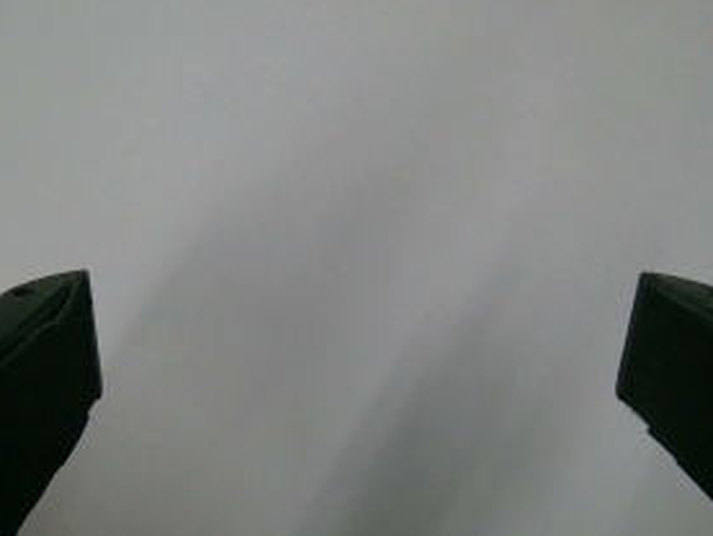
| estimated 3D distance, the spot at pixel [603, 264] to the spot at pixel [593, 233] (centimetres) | 1 |
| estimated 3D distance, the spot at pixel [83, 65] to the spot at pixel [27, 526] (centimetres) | 17 |
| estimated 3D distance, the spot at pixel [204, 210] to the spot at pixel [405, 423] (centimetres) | 10 |
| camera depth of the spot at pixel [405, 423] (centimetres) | 16 |
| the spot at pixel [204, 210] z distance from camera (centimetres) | 19 |
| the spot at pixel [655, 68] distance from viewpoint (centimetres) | 20 |
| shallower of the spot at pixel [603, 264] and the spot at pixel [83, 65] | spot at pixel [603, 264] |
